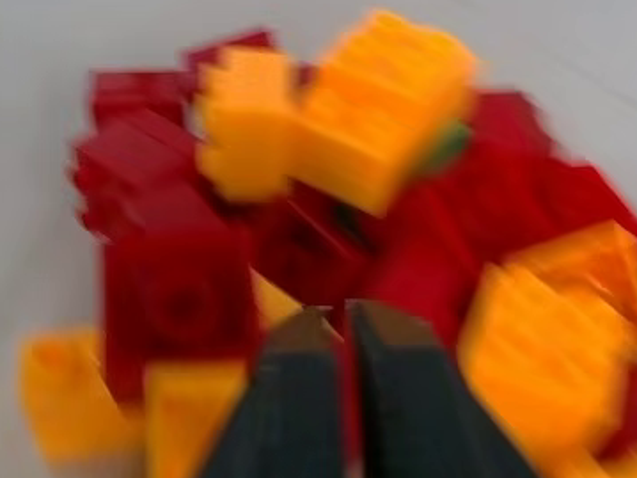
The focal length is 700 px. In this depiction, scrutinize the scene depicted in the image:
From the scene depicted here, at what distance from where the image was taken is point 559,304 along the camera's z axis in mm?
156

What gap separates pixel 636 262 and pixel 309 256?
82 mm

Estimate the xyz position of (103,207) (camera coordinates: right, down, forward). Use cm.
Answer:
(-5.5, -0.8, 18.0)

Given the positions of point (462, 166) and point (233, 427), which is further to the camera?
point (462, 166)

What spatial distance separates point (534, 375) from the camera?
14.2 centimetres

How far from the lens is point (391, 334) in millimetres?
81

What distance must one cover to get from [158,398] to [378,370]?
7.3 centimetres

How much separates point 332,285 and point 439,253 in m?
0.03

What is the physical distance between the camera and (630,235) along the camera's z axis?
17.7cm

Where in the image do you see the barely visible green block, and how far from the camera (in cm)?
[442,146], 19.0 cm

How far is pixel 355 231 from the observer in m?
0.18

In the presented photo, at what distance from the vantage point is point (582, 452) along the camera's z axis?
0.14 m

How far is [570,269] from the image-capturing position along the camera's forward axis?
6.82 inches

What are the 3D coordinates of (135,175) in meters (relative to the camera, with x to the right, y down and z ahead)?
(-0.046, -0.016, 0.177)

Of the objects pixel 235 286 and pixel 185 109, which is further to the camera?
pixel 185 109

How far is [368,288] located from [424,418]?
10.3 cm

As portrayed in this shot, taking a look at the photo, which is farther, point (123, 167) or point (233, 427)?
point (123, 167)

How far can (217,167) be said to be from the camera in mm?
179
